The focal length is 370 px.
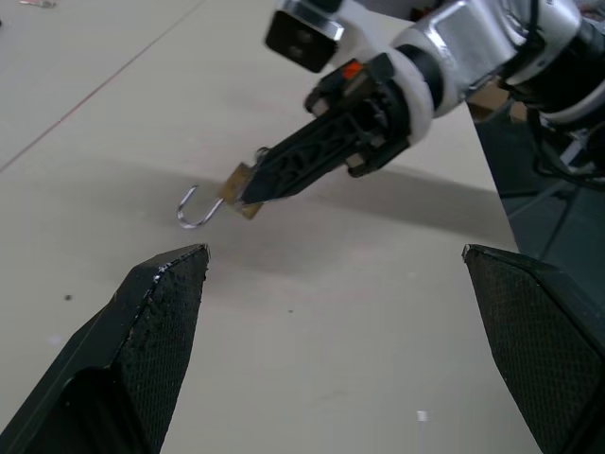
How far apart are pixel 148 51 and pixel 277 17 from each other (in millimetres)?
261

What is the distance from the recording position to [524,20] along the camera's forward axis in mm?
216

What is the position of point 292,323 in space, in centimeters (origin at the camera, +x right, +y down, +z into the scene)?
(-0.5, 5.0, 19.7)

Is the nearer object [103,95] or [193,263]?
[193,263]

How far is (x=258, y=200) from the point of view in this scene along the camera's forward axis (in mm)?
195

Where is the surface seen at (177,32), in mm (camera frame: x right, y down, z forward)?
(-146, -228, 428)

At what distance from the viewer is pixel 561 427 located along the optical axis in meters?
0.064

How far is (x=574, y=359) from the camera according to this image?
0.061 meters

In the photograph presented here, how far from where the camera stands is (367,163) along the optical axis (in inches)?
8.19

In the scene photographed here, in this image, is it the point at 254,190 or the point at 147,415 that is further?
the point at 254,190

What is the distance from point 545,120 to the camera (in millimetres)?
270

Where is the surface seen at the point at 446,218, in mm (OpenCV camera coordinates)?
(111, -7, 286)

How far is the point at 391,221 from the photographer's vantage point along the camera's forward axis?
26.7 centimetres

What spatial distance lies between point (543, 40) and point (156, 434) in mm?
280

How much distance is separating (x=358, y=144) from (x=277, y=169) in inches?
1.78

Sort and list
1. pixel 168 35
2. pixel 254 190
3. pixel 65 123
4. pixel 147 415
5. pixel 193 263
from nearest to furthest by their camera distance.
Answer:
pixel 147 415
pixel 193 263
pixel 254 190
pixel 65 123
pixel 168 35

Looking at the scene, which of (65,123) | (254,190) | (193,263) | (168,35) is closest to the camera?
(193,263)

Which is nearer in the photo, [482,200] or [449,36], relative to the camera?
[449,36]

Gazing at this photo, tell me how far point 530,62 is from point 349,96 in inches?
5.32

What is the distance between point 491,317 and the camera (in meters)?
0.089

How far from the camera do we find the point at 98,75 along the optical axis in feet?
1.092

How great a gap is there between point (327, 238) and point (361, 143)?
0.070 meters

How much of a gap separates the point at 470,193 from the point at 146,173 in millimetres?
257
